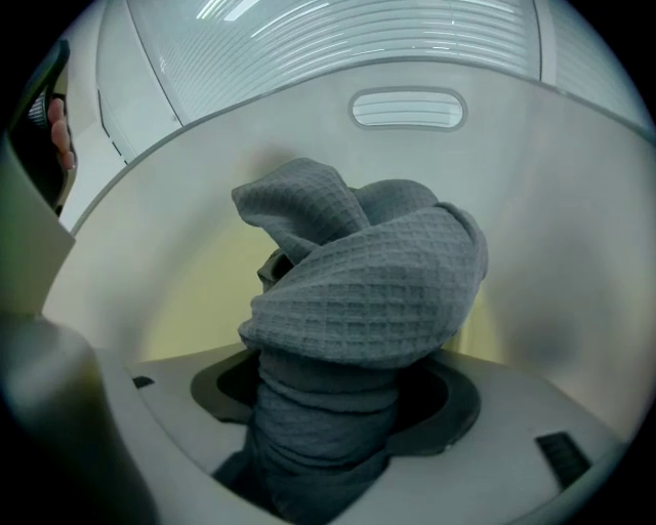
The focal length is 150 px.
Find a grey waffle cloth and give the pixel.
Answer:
[359, 298]

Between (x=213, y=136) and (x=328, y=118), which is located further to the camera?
(x=213, y=136)

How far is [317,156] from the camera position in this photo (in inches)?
14.60

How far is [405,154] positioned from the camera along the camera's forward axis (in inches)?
11.79

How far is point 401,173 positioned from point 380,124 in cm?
12.9

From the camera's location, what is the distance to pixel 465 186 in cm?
28.4

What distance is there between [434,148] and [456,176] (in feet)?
0.29

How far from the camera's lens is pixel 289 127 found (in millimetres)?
337

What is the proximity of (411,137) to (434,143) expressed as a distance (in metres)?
0.05

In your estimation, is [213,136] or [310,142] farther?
[213,136]

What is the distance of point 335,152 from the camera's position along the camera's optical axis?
357 mm

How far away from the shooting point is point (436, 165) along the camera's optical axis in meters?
0.29

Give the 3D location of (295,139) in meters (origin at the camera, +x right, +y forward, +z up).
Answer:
(-0.094, 0.357, 0.338)

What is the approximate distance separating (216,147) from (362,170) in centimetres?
56.3

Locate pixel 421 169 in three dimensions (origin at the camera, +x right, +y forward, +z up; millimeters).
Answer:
(223, 311, 225)

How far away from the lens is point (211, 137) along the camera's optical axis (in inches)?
16.44

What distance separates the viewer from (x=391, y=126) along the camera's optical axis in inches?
10.34
